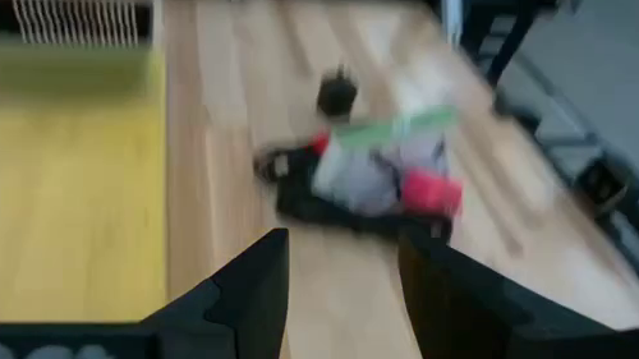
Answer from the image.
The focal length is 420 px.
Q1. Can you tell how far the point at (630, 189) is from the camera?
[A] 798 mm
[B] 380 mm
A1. [B] 380 mm

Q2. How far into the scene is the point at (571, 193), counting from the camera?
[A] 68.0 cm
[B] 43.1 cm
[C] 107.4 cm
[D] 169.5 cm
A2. [B] 43.1 cm

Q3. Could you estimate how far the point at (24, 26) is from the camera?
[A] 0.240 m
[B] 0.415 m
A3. [B] 0.415 m

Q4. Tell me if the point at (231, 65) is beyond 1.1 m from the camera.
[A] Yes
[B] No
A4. [B] No

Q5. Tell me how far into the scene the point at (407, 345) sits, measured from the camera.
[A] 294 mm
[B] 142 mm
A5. [A] 294 mm

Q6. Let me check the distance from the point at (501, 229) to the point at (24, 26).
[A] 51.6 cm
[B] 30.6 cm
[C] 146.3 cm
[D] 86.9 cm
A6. [A] 51.6 cm

